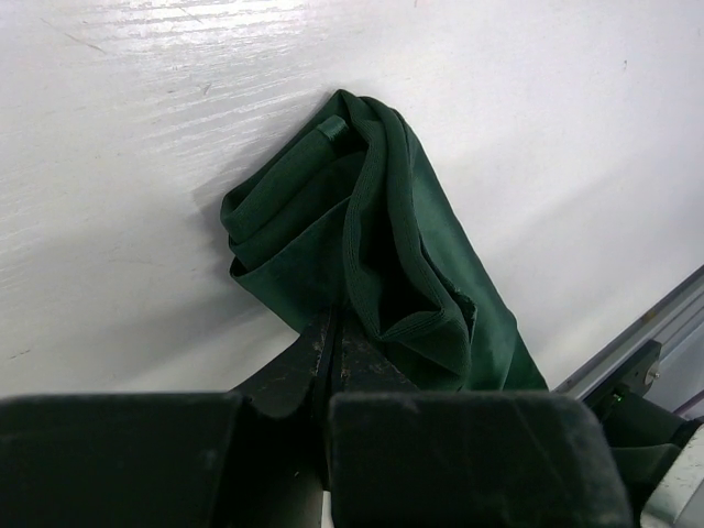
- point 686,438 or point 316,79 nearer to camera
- Point 316,79
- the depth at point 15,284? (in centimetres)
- 11.7 centimeters
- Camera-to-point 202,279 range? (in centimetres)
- 14.7 centimeters
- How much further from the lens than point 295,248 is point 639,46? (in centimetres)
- 12.3 centimeters
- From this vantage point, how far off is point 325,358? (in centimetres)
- 9.8 centimeters
